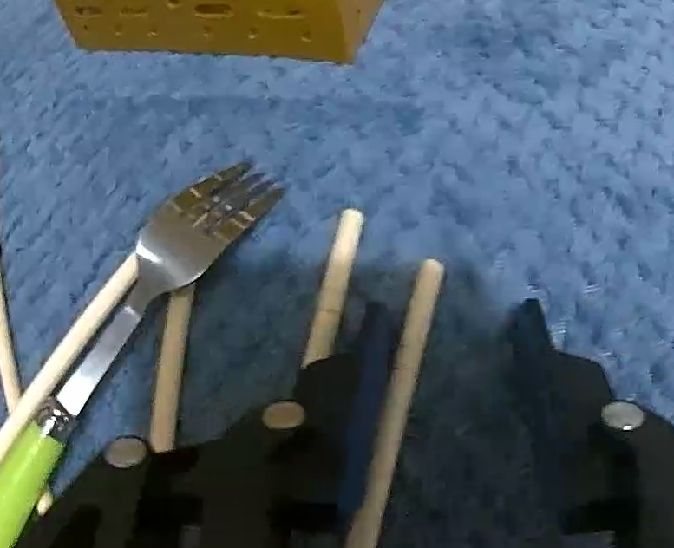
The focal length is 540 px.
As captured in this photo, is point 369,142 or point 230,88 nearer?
point 369,142

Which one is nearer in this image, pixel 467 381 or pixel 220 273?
pixel 467 381

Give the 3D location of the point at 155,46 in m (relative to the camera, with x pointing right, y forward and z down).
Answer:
(-0.083, 0.208, -0.093)

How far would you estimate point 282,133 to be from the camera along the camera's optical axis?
6.70 inches

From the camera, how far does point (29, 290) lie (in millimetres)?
159

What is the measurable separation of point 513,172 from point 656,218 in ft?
0.14

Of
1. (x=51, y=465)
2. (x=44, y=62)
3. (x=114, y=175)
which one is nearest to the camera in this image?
(x=51, y=465)

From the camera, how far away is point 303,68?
0.19 m

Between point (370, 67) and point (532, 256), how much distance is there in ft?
0.30

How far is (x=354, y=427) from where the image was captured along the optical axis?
0.09 meters

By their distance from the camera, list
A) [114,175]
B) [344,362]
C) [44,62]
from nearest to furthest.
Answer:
[344,362] < [114,175] < [44,62]

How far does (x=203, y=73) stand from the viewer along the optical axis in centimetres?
19.6

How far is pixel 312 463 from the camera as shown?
3.05 inches

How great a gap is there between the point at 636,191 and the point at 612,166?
0.01m

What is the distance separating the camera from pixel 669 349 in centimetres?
11.3

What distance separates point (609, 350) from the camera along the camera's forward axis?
11.7 cm

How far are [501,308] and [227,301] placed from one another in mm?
72

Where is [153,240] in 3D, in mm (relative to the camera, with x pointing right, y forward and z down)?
(-50, 140, -7)

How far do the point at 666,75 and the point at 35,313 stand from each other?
0.759 feet

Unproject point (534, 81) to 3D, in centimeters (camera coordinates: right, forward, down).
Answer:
(6.6, 16.2, -6.4)

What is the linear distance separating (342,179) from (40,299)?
107 mm

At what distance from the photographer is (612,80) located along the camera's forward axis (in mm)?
157

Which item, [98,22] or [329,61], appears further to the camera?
[98,22]
